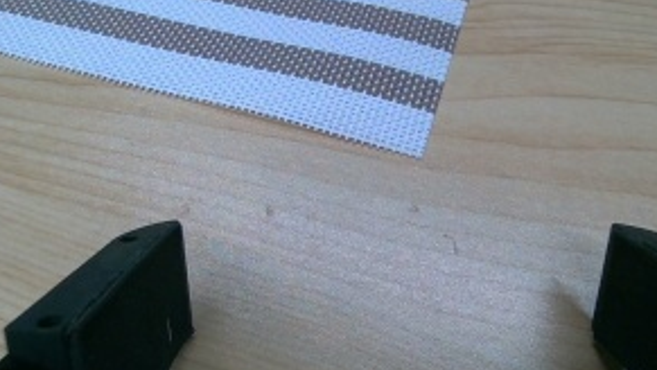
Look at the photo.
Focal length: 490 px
The scene depth at the point at (475, 152) is 121 mm.
In the real scene, the point at (102, 10) and the point at (475, 152) are separated by 117 mm, point to point.
Measured point to point, the point at (518, 310) and the point at (14, 73) are 144 mm apart.
The point at (518, 310) appears at a camera distance of 100 mm.
The distance between the camera and the point at (154, 138) comes out to 127 mm.
